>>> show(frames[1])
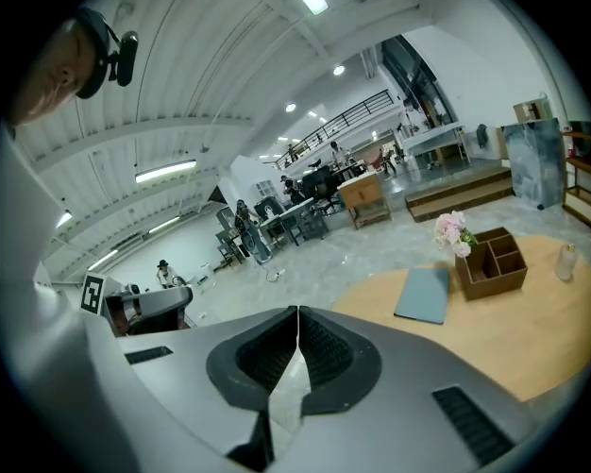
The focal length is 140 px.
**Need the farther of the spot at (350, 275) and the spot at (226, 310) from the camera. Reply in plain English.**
The spot at (226, 310) is farther.

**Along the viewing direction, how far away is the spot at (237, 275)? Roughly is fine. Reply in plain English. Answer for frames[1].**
Somewhere near 3.5 m.

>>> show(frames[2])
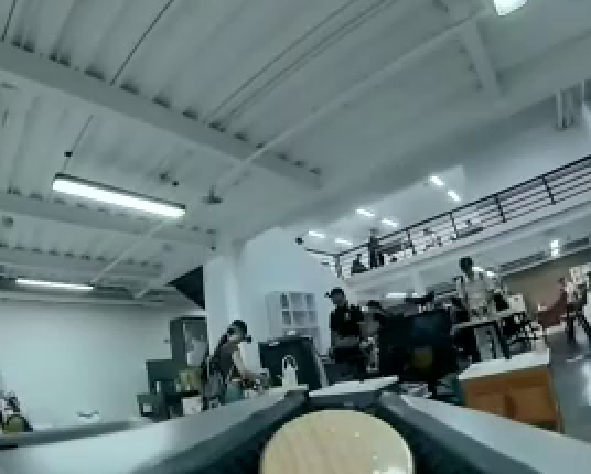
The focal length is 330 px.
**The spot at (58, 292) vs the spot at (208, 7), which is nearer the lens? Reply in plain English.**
The spot at (208, 7) is in front.

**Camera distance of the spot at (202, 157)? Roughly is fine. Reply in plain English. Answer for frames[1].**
Approximately 2.8 m.

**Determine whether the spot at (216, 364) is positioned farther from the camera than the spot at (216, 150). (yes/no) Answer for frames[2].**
yes

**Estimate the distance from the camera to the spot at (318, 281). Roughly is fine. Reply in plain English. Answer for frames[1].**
Close to 1.5 m.

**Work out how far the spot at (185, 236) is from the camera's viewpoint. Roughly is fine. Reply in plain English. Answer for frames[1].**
Looks like 4.6 m.

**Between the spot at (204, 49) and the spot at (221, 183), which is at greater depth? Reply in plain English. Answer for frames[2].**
The spot at (221, 183) is further.

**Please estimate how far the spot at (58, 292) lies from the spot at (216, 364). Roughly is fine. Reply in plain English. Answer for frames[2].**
I'd say 3.6 m.

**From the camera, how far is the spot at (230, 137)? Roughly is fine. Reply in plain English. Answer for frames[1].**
The depth is 2.6 m.

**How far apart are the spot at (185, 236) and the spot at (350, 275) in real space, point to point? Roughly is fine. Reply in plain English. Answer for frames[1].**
It's about 5.7 m.

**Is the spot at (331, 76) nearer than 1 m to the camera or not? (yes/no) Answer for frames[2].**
no

